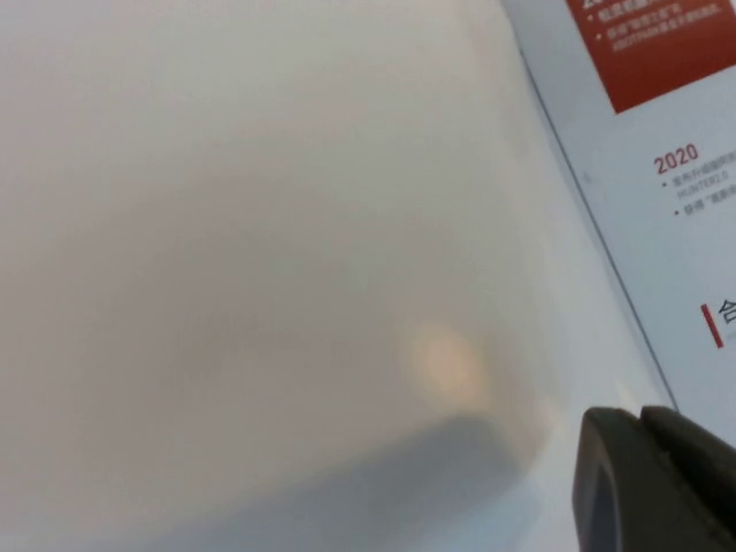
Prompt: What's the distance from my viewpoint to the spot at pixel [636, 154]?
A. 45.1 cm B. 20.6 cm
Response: B

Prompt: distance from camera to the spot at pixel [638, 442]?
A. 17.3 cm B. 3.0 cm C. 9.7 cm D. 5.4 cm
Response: C

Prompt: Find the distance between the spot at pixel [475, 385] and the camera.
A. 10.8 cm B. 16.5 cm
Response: B

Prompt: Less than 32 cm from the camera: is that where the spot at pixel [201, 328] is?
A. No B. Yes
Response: B

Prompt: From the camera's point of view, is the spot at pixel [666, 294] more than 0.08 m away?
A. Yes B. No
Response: A

